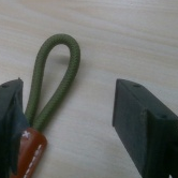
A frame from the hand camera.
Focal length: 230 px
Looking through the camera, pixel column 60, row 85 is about 153 mm away.
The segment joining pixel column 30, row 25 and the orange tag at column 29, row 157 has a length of 108 mm.
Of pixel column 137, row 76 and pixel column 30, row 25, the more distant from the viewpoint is pixel column 30, row 25.
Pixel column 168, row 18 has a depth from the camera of 181 mm.
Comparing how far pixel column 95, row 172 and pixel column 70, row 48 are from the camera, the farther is pixel column 70, row 48.
